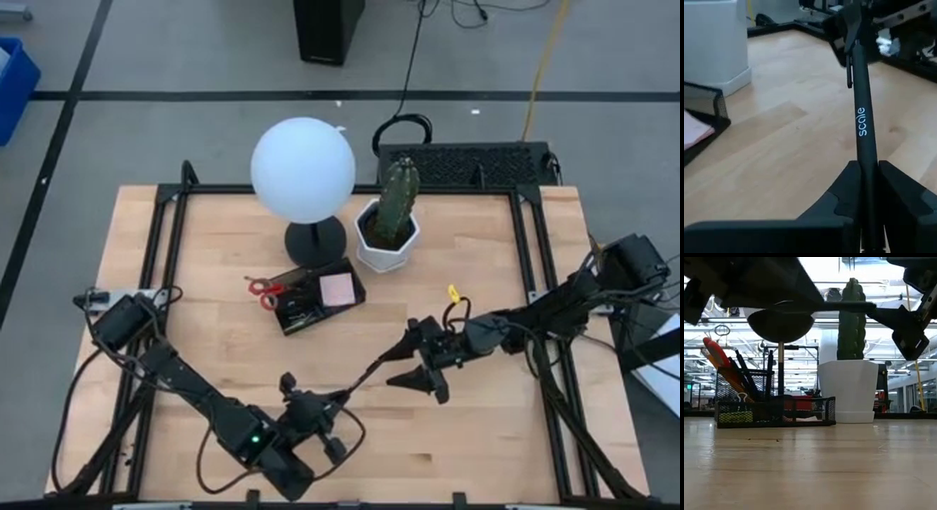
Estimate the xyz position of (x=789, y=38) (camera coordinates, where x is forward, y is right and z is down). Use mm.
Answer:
(635, -53, -238)

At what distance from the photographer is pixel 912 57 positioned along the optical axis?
1.635ft

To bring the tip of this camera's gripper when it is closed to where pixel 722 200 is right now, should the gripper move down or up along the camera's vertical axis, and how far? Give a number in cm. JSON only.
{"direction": "down", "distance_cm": 5.2}

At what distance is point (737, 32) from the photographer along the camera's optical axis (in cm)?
34.4

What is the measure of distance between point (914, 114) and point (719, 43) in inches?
12.29

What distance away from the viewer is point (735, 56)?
0.362m

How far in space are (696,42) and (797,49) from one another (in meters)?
0.290

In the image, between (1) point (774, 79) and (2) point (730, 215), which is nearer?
(2) point (730, 215)

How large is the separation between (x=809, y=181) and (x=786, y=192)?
2.8cm

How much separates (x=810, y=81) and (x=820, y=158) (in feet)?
0.674

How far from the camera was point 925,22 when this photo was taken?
196 mm

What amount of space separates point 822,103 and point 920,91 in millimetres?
207

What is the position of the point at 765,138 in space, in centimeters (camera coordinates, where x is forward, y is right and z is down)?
(30.9, -5.7, 1.5)

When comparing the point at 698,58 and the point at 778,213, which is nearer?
the point at 778,213

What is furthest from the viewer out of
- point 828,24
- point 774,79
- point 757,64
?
point 757,64

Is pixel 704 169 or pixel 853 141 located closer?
pixel 704 169

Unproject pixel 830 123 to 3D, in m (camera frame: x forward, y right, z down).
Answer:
(0.337, 0.031, -0.005)

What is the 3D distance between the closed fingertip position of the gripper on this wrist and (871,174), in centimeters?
1.0

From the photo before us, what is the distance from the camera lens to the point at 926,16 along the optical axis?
0.625 feet

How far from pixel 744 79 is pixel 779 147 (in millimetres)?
169

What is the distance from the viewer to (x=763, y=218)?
21.9 cm

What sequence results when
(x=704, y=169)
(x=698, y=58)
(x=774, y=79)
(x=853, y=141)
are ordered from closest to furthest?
1. (x=704, y=169)
2. (x=853, y=141)
3. (x=698, y=58)
4. (x=774, y=79)

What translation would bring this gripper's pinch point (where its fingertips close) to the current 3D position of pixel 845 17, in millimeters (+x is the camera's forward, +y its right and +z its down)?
(100, 5, -121)

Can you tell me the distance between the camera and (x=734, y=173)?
0.261 m

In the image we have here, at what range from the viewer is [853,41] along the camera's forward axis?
0.541 ft

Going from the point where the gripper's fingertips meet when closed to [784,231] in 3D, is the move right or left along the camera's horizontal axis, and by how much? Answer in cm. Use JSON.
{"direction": "left", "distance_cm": 3.1}

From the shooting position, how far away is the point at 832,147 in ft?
0.968
